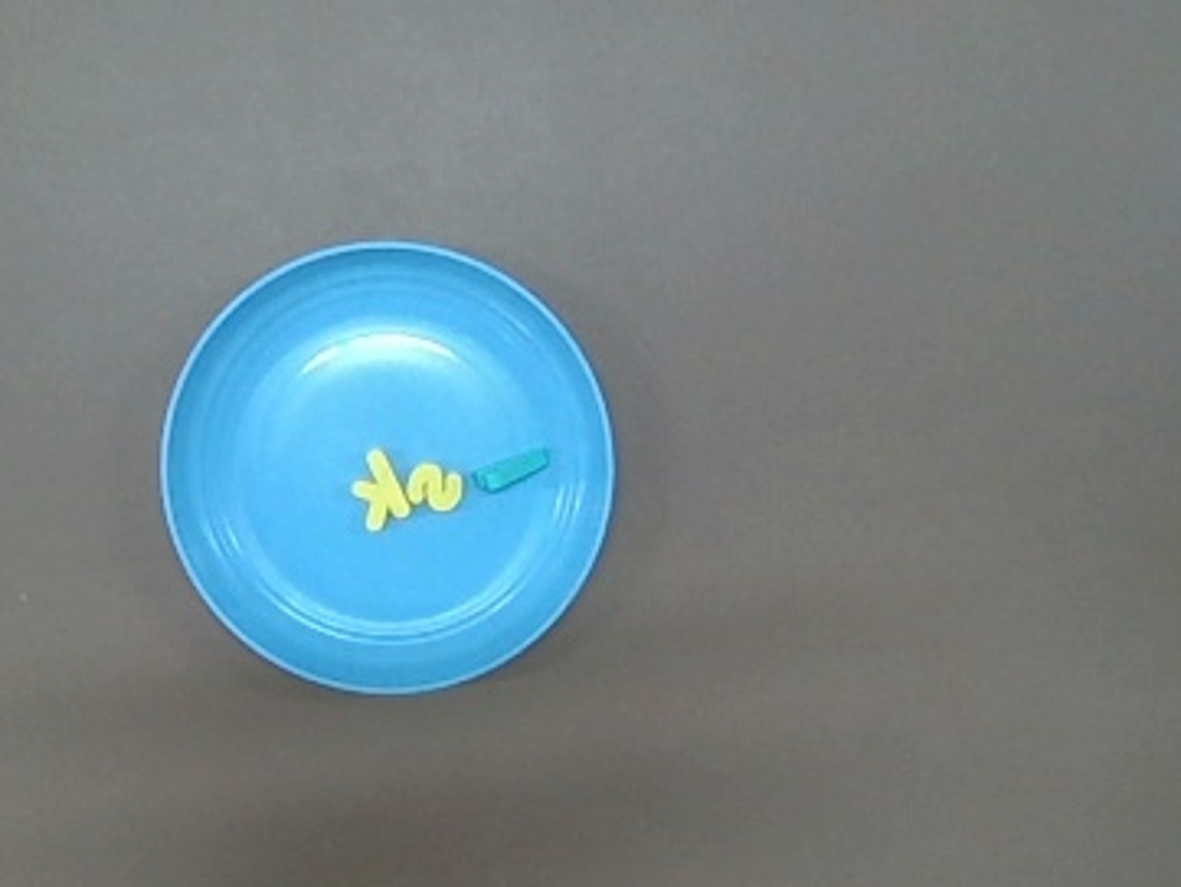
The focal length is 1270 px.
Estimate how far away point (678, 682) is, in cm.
59.6
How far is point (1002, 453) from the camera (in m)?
0.579
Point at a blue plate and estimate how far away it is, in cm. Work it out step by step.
Position in the image: (390, 430)
Opposite edges: (228, 308), (547, 627)
Size in pixels = √((547 - 228)² + (627 - 308)²) = 451 px
True size ≈ 19.7 cm
Depth = focal length · true size / size in pixels = 1270 · 19.7 / 451 = 55.5 cm
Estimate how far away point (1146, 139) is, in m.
0.555
